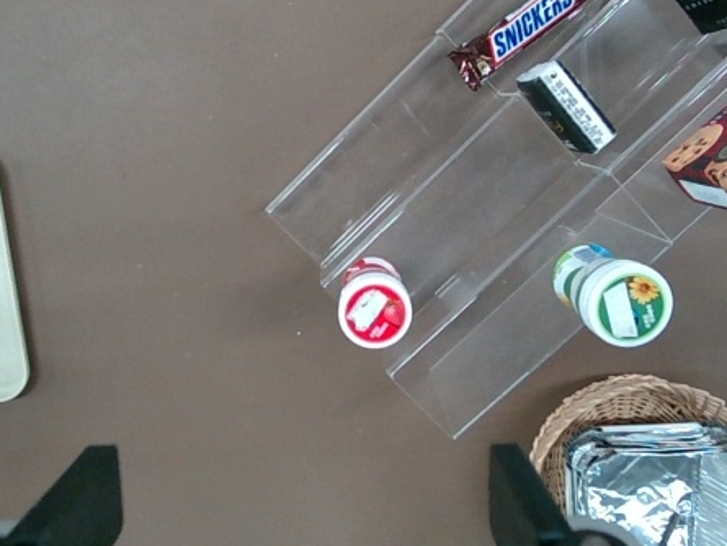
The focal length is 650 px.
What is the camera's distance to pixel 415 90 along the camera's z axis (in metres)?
0.593

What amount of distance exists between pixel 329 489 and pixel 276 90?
40.5cm

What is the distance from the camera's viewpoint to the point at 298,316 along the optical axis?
0.646 m

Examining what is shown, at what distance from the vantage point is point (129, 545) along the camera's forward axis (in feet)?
2.280

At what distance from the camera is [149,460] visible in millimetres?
677

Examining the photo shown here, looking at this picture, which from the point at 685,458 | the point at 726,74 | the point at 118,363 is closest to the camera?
the point at 726,74

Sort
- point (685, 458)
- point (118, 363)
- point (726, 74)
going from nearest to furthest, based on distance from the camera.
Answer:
point (726, 74) < point (685, 458) < point (118, 363)

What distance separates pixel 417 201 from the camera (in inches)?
24.12

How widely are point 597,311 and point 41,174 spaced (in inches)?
20.24

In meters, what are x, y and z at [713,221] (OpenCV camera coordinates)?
(0.333, -0.050, 0.626)

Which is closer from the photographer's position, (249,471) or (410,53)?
(410,53)

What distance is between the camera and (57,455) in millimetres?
680

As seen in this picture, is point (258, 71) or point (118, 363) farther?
point (118, 363)

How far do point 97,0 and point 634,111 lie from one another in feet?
1.643

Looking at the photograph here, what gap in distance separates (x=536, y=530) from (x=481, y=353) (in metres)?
0.506

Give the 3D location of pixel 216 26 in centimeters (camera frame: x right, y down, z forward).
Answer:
(-13.5, -22.7, 58.1)

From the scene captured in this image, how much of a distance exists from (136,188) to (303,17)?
228mm

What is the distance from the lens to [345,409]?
0.666 m

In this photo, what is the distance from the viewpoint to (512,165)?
0.611 m

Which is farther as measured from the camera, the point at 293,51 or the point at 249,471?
the point at 249,471

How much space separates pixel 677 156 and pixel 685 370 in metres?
0.276

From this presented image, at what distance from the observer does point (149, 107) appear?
59.8 cm

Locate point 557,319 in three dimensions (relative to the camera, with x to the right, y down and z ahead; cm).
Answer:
(17.4, 4.1, 59.0)
